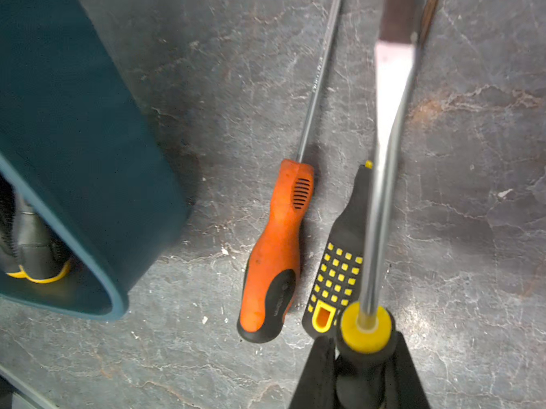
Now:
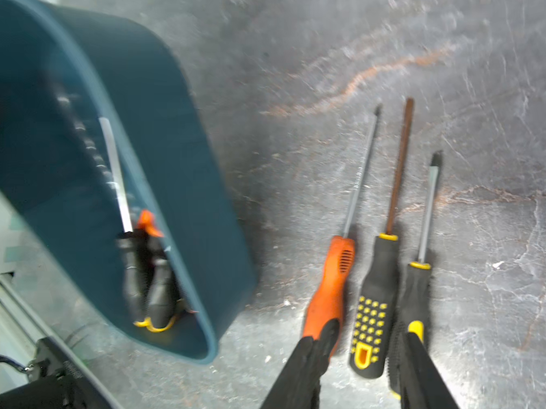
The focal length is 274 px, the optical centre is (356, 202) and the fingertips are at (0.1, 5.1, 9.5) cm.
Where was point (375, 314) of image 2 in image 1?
[346, 269]
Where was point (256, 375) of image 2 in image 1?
[191, 340]
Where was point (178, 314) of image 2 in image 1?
[70, 259]
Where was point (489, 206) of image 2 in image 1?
[500, 115]
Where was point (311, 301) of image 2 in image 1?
[254, 249]
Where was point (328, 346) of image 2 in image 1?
[280, 304]
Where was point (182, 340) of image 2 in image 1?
[81, 294]
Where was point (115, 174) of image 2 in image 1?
out of view
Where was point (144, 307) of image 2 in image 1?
[12, 250]
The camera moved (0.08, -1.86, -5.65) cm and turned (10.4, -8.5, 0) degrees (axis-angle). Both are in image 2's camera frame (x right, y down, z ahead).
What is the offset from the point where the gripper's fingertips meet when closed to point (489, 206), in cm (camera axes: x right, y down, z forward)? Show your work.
Match in image 1: (500, 115)
Lens distortion: small
Without the rotation = (500, 115) rotated by (-10.4, 8.5, 0) degrees = (549, 162)
Disparity in x = 549 − 489 = 60 px
Pixels from centre = 549 − 356 = 193 px
Depth = (focal length × move right − pixels from centre × move ahead) / disparity = (274 × 0.08 − 193 × (-5.65)) / 60 = (21.92 − (-1090.45)) / 60 = 1112.37 / 60 = 18.5 cm
Right of the camera = (x − centre x) × depth / focal length = (489 − 356) × 18.5 / 274 = 9.0 cm
Down from the camera = (y − centre y) × depth / focal length = (206 − 202) × 18.5 / 274 = 0.3 cm
From the fingertips = (right, down, depth) − fingertips = (9.0, 0.3, 18.5) − (0.1, 5.1, 9.5) = (8.9, -4.8, 9.0) cm
Between the fingers? no
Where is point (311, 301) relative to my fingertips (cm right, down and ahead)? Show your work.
Match in image 1: (254, 249)
Lens distortion: small
Without the rotation = (254, 249) rotated by (-10.4, 8.5, 0) degrees = (295, 299)
Disparity in x = 295 − 311 = -16 px
Pixels from centre = 295 − 356 = -61 px
Depth = (focal length × move right − pixels from centre × move ahead) / disparity = (274 × 0.08 − (-61) × (-5.65)) / (-16) = (21.92 − 344.65) / (-16) = -322.73 / (-16) = 20.2 cm
Right of the camera ≈ -3.4 cm
Down from the camera ≈ 6.9 cm
From the fingertips = (right, down, depth) − fingertips = (-3.4, 6.9, 20.2) − (0.1, 5.1, 9.5) = (-3.5, 1.8, 10.7) cm
Between the fingers? no
